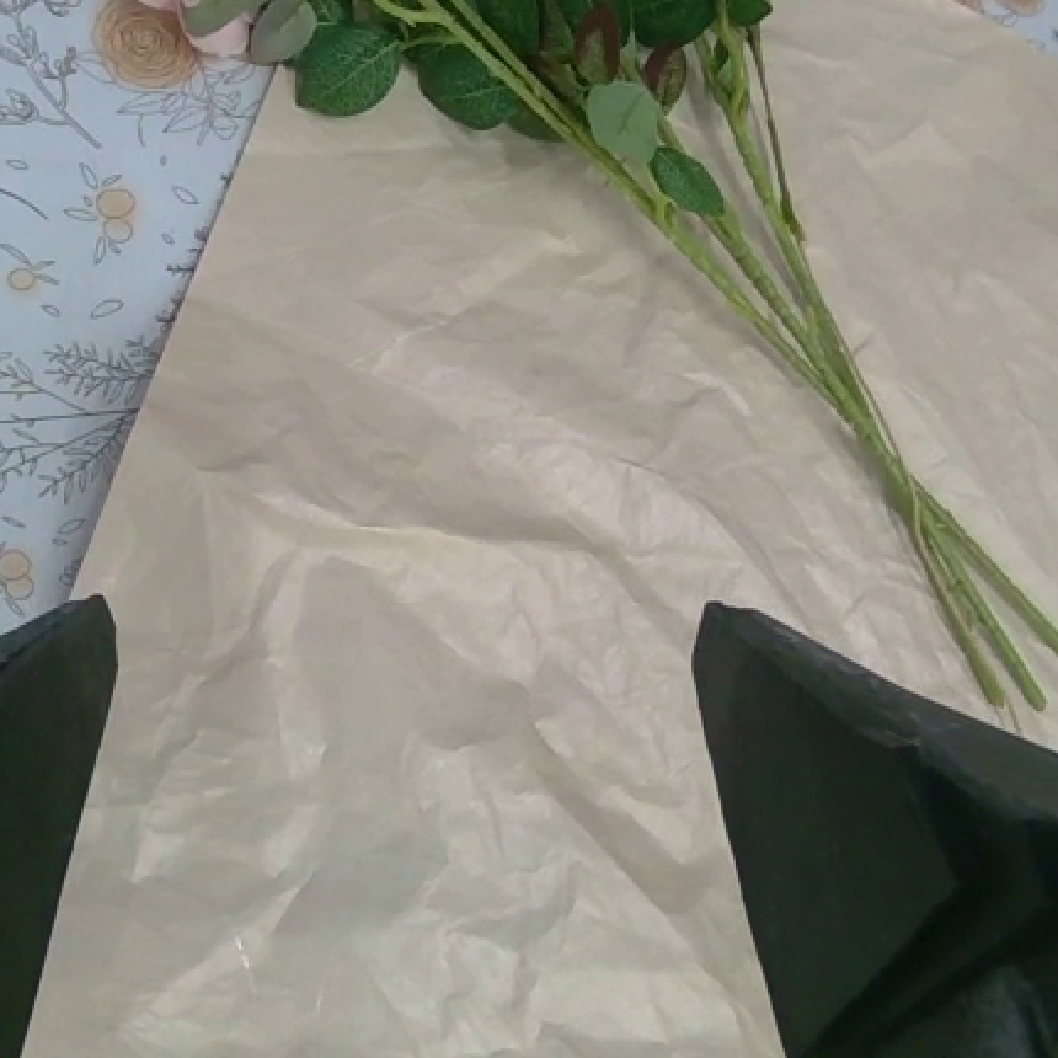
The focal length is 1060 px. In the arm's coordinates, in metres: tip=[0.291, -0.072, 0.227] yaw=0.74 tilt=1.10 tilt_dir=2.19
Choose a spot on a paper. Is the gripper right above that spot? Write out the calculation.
Paper: at (481, 456)
Where the gripper would land: (260, 687)
Gap right in the picture ≈ 0.076 m
Gap up in the picture ≈ 0.083 m
Picture right, in the arm's axes = (cos(yaw), sin(yaw)) = (cos(0.74), sin(0.74)) = (0.738, 0.674)
Picture up, in the arm's axes = (-sin(yaw), cos(yaw)) = (-0.674, 0.738)
Move = gap right * picture right + gap up * picture up = 0.076 * (0.738, 0.674) + 0.083 * (-0.674, 0.738) = (0.000, 0.112) m
New position = tip + move = (0.291, -0.072) + (0.000, 0.112) = (0.291, 0.040) m
Distance to move = sqrt(0.000^2 + 0.112^2) = 0.112 m
Lined up (within 0.02 m)? 0.112 >= 0.02, so no
